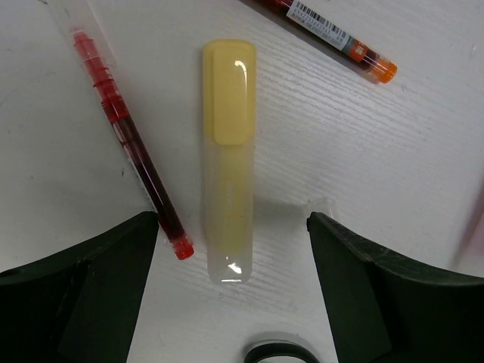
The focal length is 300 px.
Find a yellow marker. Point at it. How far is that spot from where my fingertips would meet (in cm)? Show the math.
Where the fingertips would meet: at (232, 218), depth ≈ 14.9 cm
Yellow marker: at (229, 60), depth ≈ 12.4 cm
Forward = object depth - fingertip depth = 12.4 - 14.9 = -2.5 cm
Right of the fingertips ≈ 0.0 cm
Down from the fingertips ≈ -6.9 cm
Total distance = sqrt(forward^2 + right^2 + down^2) = sqrt((-2.5)^2 + 0.0^2 + (-6.9)^2) = 7.3 cm
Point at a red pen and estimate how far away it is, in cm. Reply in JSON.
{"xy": [74, 15], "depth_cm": 12.7}
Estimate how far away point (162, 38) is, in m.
0.132
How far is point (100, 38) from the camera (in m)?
0.129
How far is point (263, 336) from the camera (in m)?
0.176
